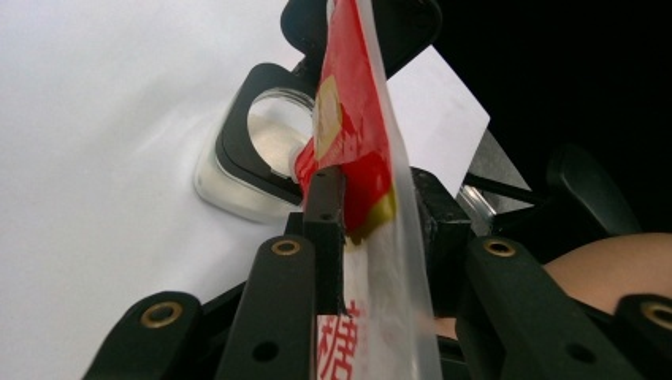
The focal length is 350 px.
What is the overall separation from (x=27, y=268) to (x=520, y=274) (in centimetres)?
23.6

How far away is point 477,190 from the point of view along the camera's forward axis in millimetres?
1459

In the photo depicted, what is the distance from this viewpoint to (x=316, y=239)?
80 mm

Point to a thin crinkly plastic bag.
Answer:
(360, 143)

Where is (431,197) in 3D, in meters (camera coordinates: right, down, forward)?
(0.025, 0.002, 0.088)

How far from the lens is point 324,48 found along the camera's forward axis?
0.200 metres

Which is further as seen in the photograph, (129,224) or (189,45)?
(189,45)

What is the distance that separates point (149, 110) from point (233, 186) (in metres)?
0.090

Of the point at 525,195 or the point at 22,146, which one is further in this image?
the point at 525,195

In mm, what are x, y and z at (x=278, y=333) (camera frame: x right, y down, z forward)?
(-9, 22, 53)

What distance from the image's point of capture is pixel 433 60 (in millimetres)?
431

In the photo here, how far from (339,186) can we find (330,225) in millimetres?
20

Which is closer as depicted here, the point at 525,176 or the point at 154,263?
the point at 154,263

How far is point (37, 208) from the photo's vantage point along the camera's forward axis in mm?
193

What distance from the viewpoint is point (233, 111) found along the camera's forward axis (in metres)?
0.185

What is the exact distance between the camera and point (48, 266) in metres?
0.190

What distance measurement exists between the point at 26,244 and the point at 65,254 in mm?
18

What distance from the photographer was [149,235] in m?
0.220
